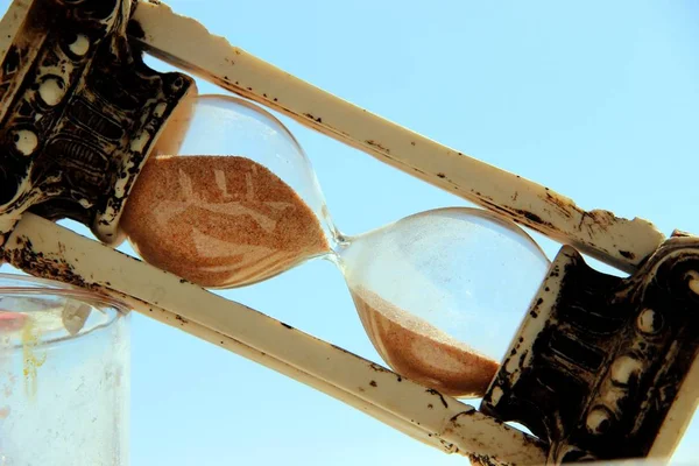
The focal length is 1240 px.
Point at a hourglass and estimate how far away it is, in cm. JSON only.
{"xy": [291, 225], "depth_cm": 29.6}
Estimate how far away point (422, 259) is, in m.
0.291
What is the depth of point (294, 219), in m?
0.296
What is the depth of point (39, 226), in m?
0.283
